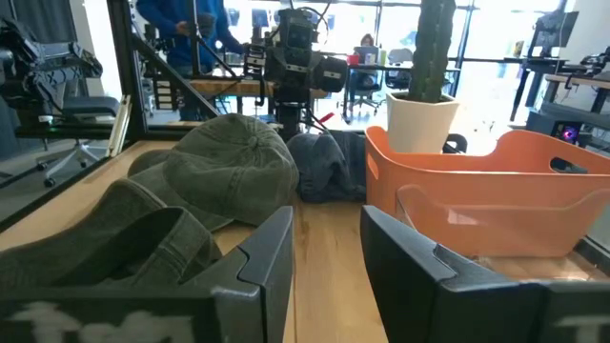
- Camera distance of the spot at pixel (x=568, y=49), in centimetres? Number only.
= 325.1
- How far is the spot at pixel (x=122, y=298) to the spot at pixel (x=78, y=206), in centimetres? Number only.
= 51.8
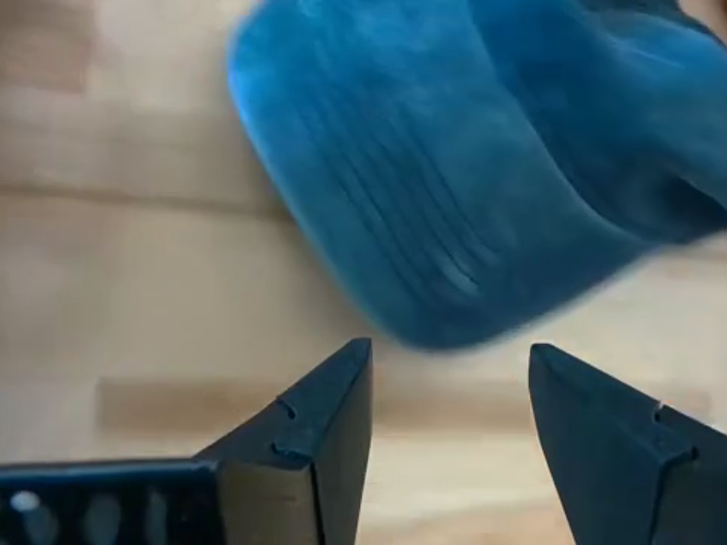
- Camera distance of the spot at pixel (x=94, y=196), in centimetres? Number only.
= 16.2
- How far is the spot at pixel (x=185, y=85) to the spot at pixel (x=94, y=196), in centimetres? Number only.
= 4.6
